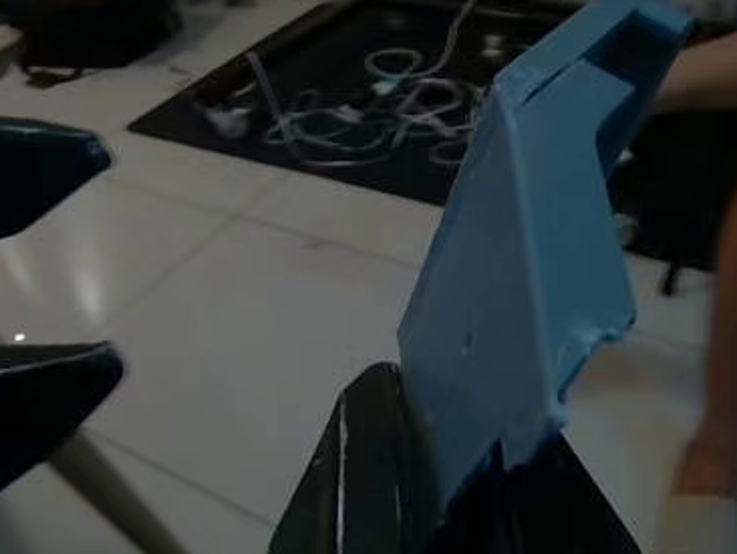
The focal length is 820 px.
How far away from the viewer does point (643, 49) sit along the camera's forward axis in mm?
101

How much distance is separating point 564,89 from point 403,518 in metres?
0.047

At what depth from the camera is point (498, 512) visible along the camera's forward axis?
71mm

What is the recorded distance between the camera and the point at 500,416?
0.068 metres

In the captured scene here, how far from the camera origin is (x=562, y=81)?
0.088 m

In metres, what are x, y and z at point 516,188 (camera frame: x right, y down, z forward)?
(0.013, -0.008, 0.074)

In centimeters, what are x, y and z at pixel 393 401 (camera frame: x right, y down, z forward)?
(0.3, 1.4, 9.1)

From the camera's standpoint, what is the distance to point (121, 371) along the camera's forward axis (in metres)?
0.126

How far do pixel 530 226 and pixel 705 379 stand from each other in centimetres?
94.1

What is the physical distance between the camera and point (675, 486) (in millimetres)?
955

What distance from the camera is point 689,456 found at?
0.955m

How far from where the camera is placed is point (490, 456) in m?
0.070

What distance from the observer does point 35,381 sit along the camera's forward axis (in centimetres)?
11.6

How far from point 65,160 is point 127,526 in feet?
2.434

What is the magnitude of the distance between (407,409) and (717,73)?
83.9 centimetres

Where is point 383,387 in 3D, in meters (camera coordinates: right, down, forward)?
(0.002, 0.012, 0.093)
